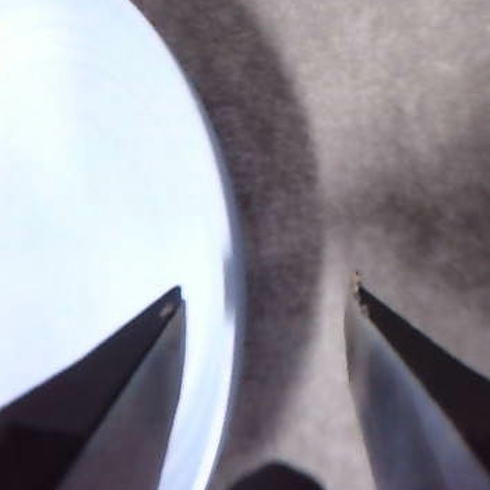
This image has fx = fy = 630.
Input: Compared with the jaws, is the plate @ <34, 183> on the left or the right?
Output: Left, no doubt.
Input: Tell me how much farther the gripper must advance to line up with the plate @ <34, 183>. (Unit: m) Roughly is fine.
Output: About 0.10 meters along the axis.
